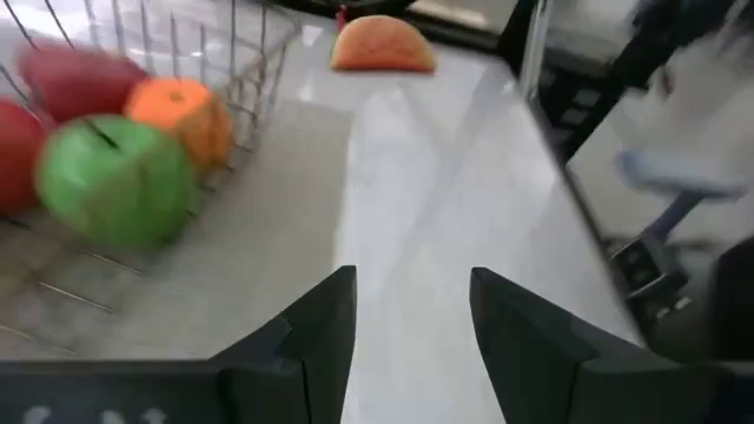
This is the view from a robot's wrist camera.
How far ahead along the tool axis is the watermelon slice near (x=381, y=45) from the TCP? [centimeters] 42.8 cm
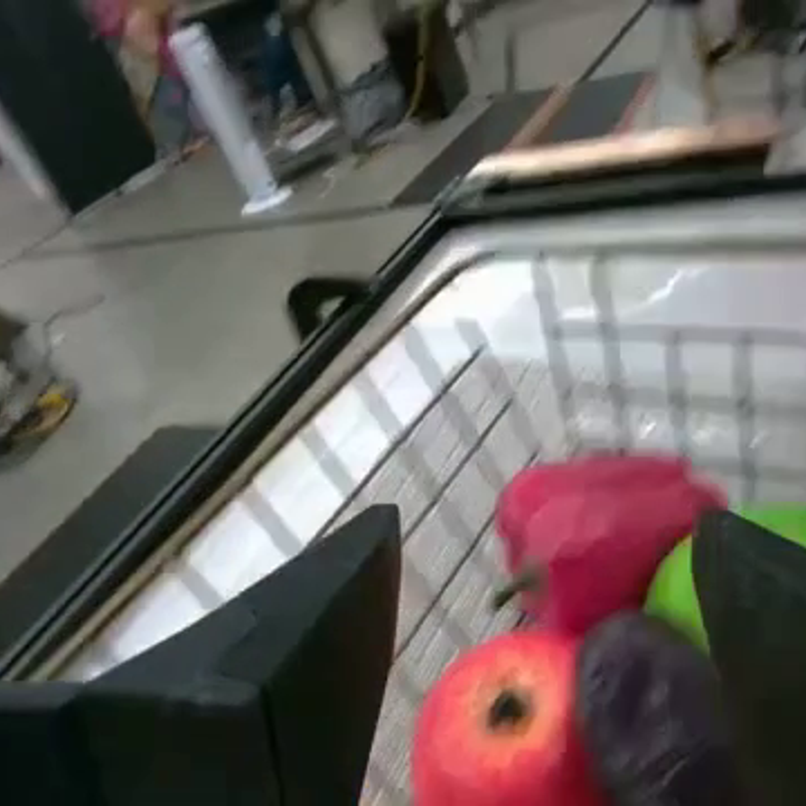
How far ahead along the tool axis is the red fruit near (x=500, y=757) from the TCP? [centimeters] 4.7 cm
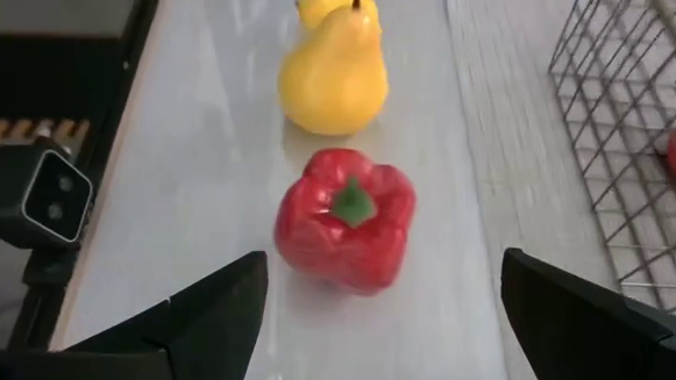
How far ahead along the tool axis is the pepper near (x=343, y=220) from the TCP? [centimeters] 6.4 cm
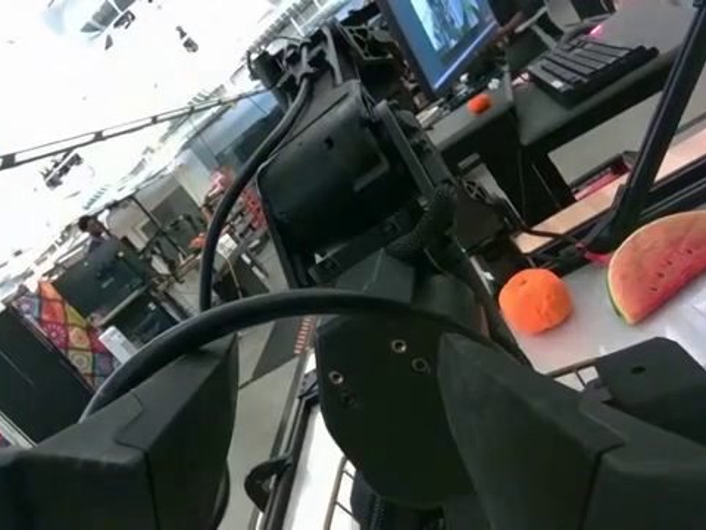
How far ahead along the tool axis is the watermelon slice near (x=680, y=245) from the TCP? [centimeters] 29.4 cm
